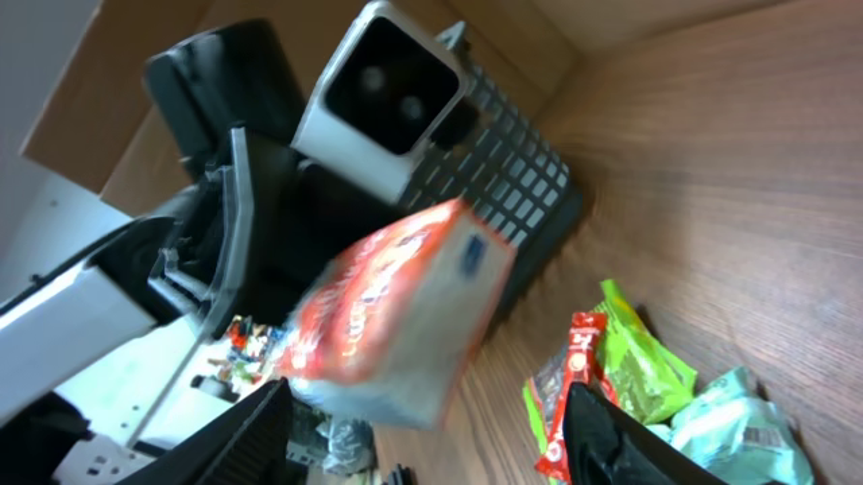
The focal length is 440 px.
Depth-wise, along the approach, the barcode at (762, 437) lies in front of the fingers by 12 centimeters.
Before approaching the barcode at (762, 437), the arm must first move 20 centimeters right and 15 centimeters down.
